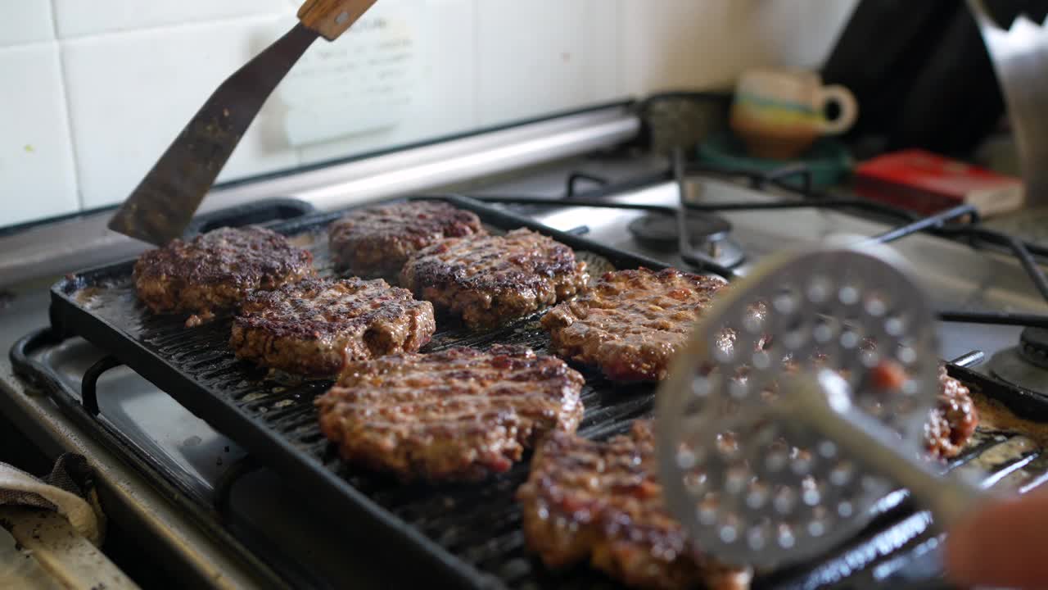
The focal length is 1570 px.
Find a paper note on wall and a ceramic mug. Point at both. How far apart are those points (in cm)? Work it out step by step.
Paper note on wall: pixel (354, 81), depth: about 102.3 cm
Ceramic mug: pixel (787, 111), depth: about 115.3 cm
Gap in the image plane: about 30.3 cm
Depth gap = 115.3 - 102.3 = 13.0 cm
Distance = sqrt(gap in the image plane^2 + depth gap^2) = sqrt(30.3^2 + 13.0^2) = 33.0 cm
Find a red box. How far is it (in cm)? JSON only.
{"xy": [936, 183], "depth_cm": 108.9}
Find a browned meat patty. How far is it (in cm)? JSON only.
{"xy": [449, 410], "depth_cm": 72.1}
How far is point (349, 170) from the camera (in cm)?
102.4
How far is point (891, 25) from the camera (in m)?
1.155
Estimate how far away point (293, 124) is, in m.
1.002
